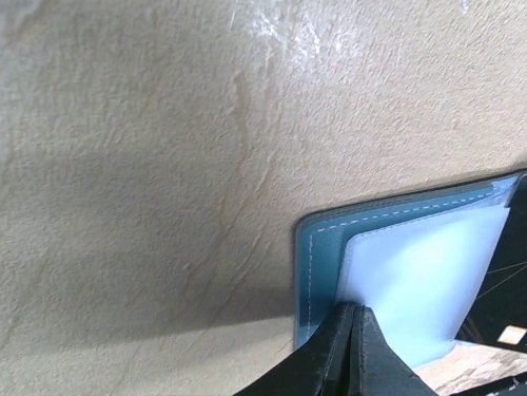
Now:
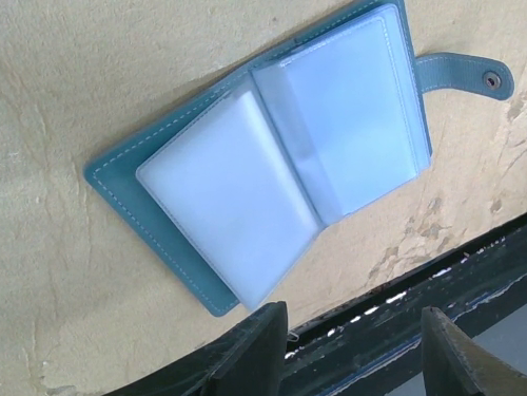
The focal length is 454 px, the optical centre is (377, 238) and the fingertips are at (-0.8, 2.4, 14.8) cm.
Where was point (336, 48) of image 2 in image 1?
out of view
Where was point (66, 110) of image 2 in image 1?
[303, 169]
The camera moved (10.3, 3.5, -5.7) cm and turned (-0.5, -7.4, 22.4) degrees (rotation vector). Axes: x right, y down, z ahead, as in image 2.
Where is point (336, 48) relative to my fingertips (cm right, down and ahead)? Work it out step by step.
In image 1: out of view, so can't triangulate
Depth by eye ≈ 19.8 cm
Right of the camera = (x - centre x) · depth / focal length = (336 - 377) · 19.8 / 454 = -1.8 cm
Down from the camera = (y - centre y) · depth / focal length = (48 - 238) · 19.8 / 454 = -8.3 cm
Offset = (right, down, depth) - fingertips = (-1.8, -8.3, 19.8) - (-0.8, 2.4, 14.8) = (-1.0, -10.7, 5.0) cm
Between the fingers? no
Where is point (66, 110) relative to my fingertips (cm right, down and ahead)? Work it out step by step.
In image 1: (303, 169)
Lens distortion: small
With the camera's turn undone = (303, 169) rotated by (0.5, 7.4, -22.4) degrees = (340, 188)
Shift in x = 340 - 66 = 274 px
Pixels from centre = 340 - 377 = -37 px
Depth = (focal length · move right - pixels from centre · move ahead) / shift = (454 · 10.3 - (-37) · (-5.7)) / 274 = (4676.2 - 210.9) / 274 = 4465.3 / 274 = 16.3 cm
Right of the camera ≈ -11.3 cm
Down from the camera ≈ -4.7 cm
Offset = (right, down, depth) - fingertips = (-11.3, -4.7, 16.3) - (-0.8, 2.4, 14.8) = (-10.5, -7.1, 1.5) cm
Between the fingers? no
